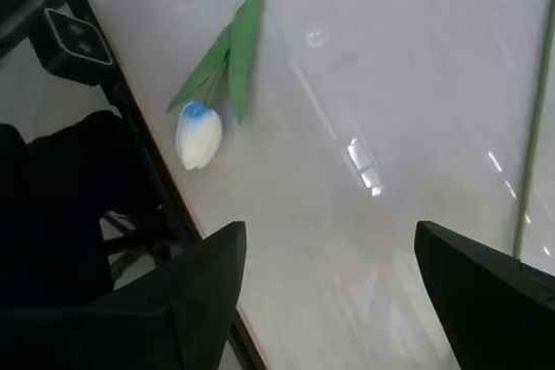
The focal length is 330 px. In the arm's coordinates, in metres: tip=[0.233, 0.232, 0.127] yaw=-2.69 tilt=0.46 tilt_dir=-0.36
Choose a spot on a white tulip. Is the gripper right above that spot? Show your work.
White tulip: at (198, 135)
Spot straight below the gripper: (385, 202)
Error right in the picture ≈ -0.132 m
Error up in the picture ≈ 0.048 m
Picture right, in the arm's axes = (cos(yaw), sin(yaw)) = (cos(-2.69), sin(-2.69)) = (-0.900, -0.436)
Picture up, in the arm's axes = (-sin(yaw), cos(yaw)) = (0.436, -0.900)
Move = error right × picture right + error up × picture up = -0.132 × (-0.900, -0.436) + 0.048 × (0.436, -0.900) = (0.140, 0.014) m
Goal = tip + move = (0.233, 0.232) + (0.140, 0.014) = (0.373, 0.246) m
Distance to move = √(0.140² + 0.014²) = 0.141 m
Lined up (within 0.02 m)? 0.141 ≥ 0.02, so no
